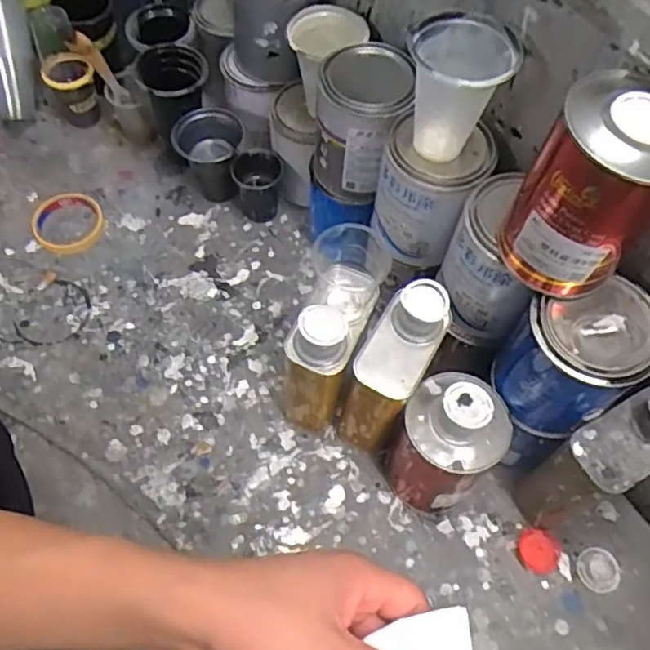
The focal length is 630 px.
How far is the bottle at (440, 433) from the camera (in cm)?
63.6
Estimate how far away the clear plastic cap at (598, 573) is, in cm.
66.1
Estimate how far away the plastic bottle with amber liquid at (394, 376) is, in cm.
65.1
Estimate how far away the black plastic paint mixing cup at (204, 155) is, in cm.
83.9
